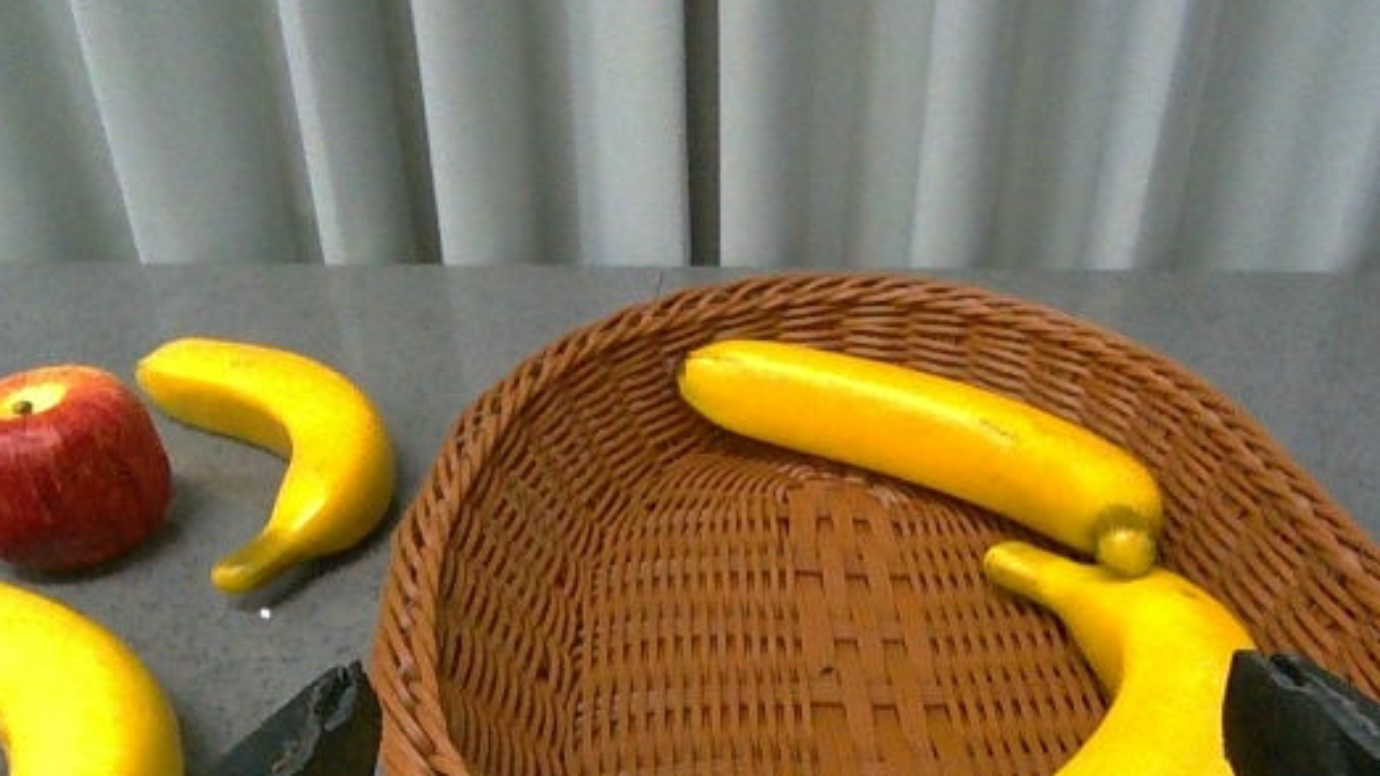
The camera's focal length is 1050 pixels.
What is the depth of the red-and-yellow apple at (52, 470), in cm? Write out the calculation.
Real size ≈ 7.1 cm
Edges: (15, 377), (89, 563)
Size in pixels = √((89 − 15)² + (563 − 377)²) = 200 px
Distance = focal length × real size ÷ size in pixels = 1050 × 7.1 ÷ 200 = 37.3 cm
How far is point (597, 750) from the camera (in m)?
0.286
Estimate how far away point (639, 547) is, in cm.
36.7
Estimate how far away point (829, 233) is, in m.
0.667
